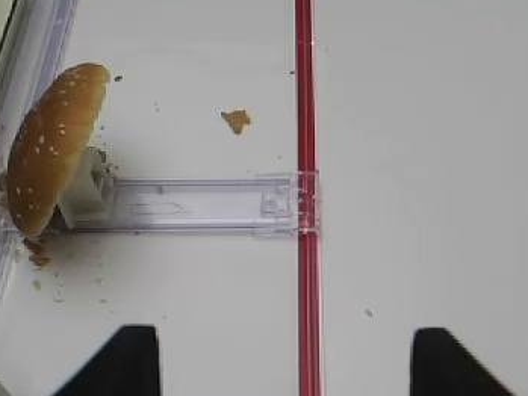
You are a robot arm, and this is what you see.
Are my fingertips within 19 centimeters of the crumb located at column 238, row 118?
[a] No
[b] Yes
[a]
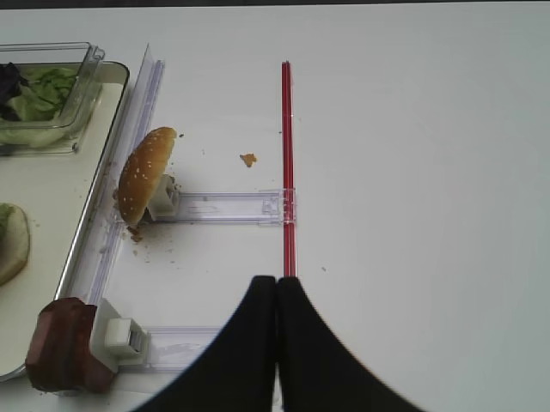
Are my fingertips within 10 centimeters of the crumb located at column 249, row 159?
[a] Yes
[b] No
[b]
